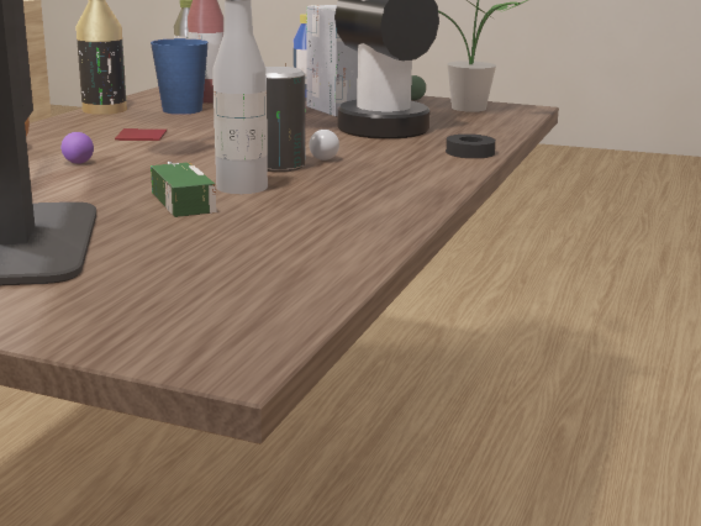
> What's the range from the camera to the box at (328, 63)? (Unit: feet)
5.0
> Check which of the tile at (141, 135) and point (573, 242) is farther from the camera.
point (573, 242)
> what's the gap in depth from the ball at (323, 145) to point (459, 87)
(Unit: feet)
1.1
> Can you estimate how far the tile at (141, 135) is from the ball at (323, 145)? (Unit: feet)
1.0
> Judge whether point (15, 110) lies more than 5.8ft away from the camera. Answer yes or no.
No
